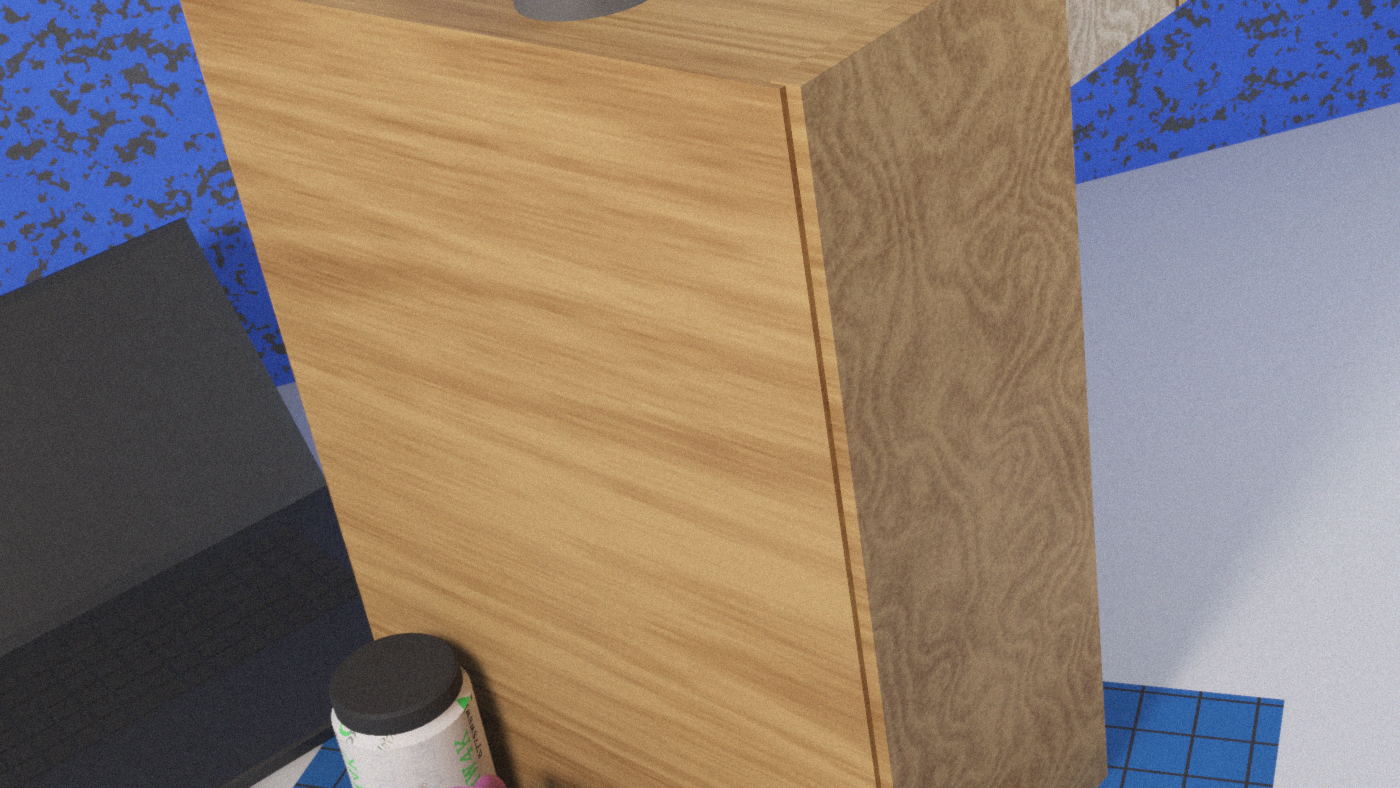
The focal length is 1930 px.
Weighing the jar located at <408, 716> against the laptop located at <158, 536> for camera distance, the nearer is the jar.
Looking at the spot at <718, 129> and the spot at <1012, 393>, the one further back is the spot at <1012, 393>.
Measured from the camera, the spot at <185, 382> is 1357mm away.
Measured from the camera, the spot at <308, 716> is 1167mm away.
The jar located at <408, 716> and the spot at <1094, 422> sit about 557mm from each other.
